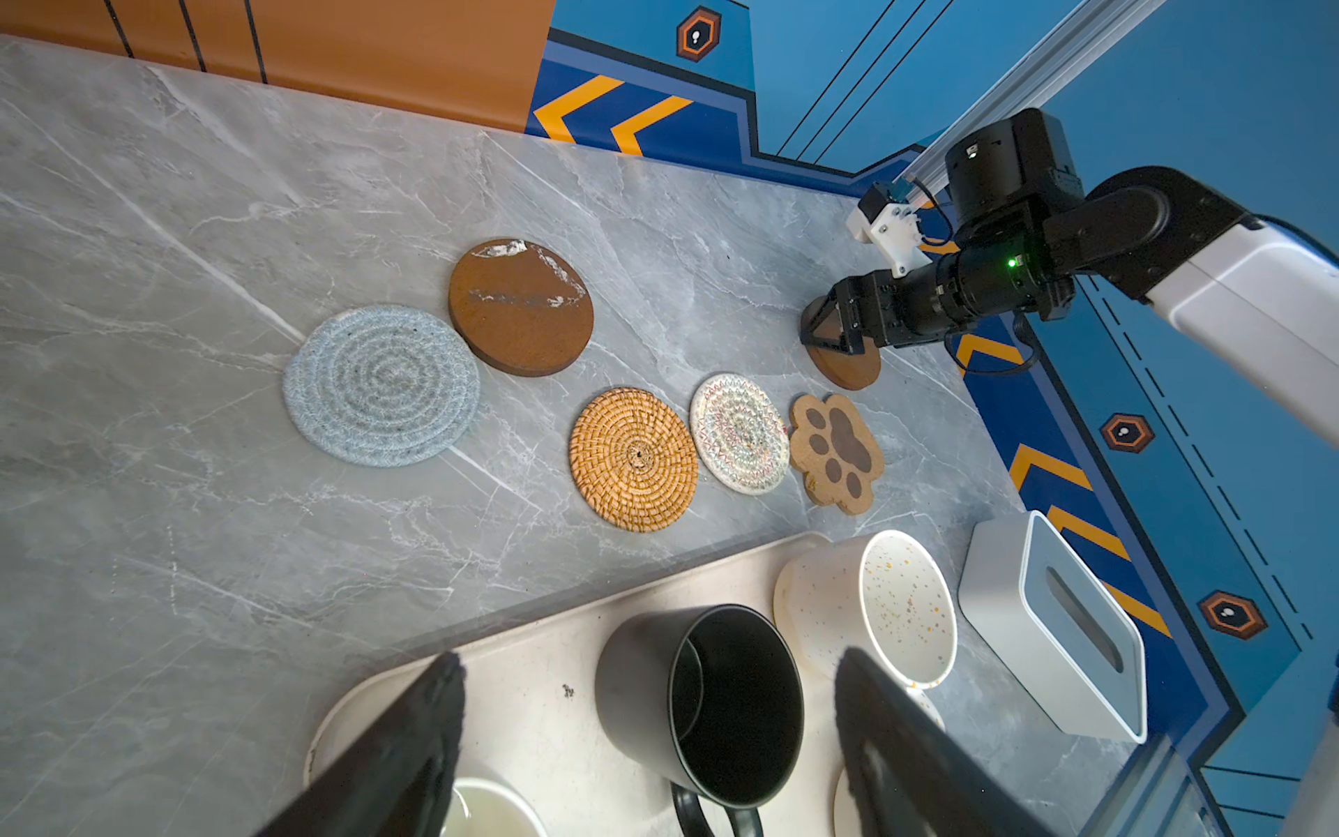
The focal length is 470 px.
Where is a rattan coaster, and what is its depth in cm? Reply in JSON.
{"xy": [634, 460], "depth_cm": 35.9}
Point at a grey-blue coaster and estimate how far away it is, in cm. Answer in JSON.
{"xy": [383, 370], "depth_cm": 30.0}
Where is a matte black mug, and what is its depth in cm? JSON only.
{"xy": [699, 699], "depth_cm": 31.2}
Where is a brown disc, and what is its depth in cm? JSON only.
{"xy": [518, 298], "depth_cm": 35.9}
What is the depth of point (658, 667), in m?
0.23
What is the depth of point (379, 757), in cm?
6.7
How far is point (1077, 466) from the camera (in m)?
0.60
